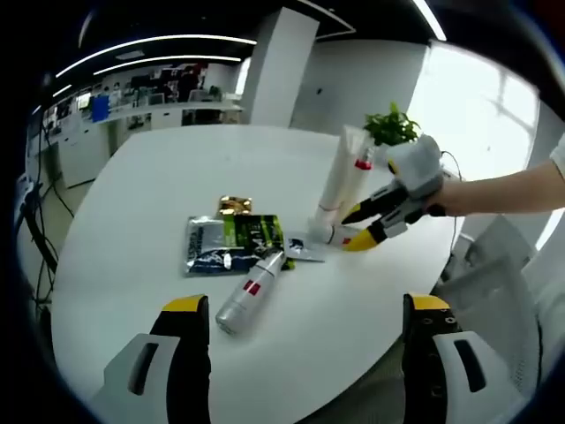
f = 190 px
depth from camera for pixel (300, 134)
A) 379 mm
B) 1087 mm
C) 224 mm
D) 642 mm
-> B)
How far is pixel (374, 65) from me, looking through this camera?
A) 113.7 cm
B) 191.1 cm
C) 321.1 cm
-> B)
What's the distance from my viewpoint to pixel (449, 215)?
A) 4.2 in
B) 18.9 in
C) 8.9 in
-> C)
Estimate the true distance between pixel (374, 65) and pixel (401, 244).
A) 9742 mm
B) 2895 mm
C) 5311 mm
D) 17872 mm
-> B)
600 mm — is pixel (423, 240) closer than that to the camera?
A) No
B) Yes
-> B)
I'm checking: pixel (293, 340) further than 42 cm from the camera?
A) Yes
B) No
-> B)
